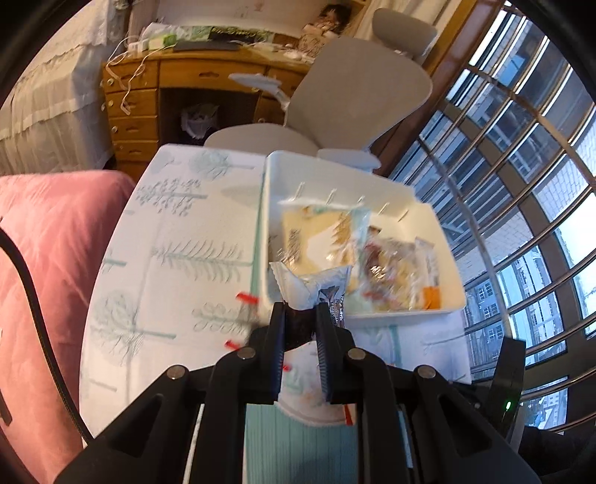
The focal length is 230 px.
What depth does the camera see the surface at [205, 344] at?
10 in or so.
What's the depth to the surface at [481, 230]?
Somewhere near 19 in.
Could you estimate how far the surface at [403, 122] is from the camera?
27 in from the camera.
